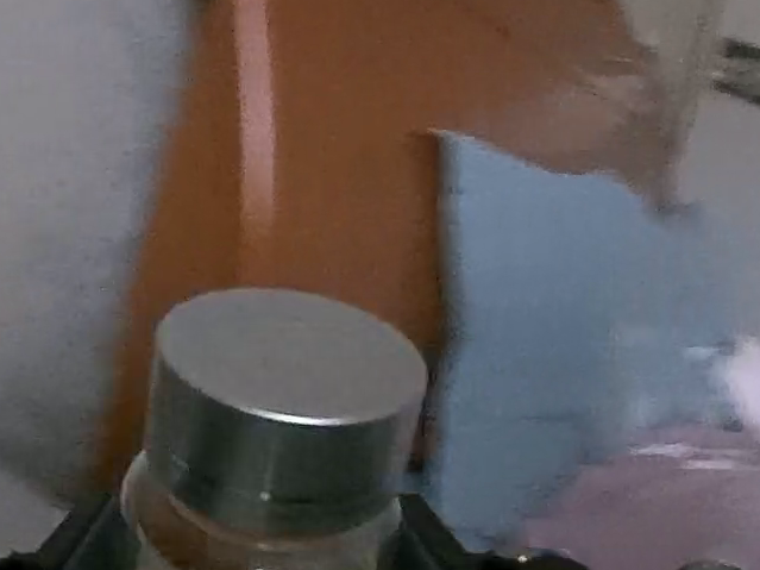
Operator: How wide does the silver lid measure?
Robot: 3.6 centimeters
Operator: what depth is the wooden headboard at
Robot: 66.1 centimeters
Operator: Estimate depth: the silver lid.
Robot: 10.9 centimeters
